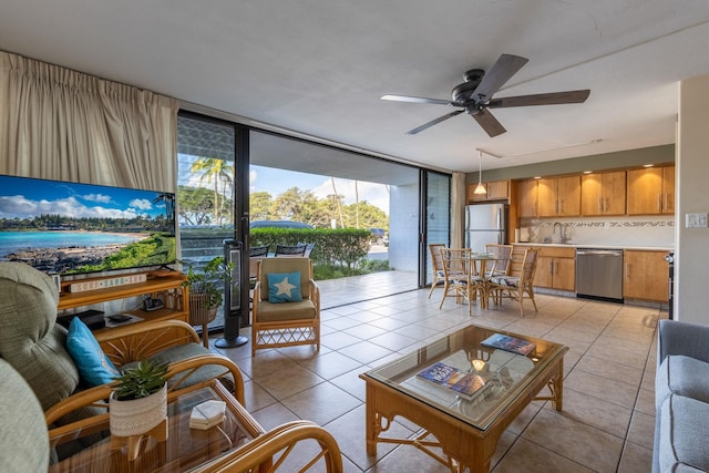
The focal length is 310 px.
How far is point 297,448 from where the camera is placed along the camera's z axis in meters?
1.61

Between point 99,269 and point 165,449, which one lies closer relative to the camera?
point 165,449

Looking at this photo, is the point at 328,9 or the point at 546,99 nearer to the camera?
the point at 328,9

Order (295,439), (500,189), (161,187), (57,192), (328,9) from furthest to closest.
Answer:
(500,189) > (161,187) > (57,192) > (328,9) > (295,439)

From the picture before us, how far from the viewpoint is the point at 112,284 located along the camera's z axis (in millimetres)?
2252

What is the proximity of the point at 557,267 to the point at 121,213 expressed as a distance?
6105mm

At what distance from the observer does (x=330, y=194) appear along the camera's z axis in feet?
36.8

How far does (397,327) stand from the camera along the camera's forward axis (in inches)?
139

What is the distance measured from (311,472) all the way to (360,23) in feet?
8.05

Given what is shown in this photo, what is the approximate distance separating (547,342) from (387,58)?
7.43 feet

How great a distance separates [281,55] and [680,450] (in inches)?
110

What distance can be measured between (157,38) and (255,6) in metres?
0.78

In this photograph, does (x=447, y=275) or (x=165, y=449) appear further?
(x=447, y=275)

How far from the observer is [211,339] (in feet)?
10.5

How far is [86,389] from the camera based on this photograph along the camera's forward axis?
1.28 m

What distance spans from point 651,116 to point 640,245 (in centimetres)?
260

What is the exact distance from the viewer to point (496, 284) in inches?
173

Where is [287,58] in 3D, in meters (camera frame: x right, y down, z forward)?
(-0.48, -1.29, 2.21)

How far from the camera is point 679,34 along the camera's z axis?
1.93 metres

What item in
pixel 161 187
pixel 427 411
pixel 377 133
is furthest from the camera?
pixel 377 133

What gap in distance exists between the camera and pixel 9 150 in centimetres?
210

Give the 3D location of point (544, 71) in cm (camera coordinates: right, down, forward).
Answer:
(147, -128, 238)

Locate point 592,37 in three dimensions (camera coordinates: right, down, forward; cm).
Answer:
(151, -127, 195)
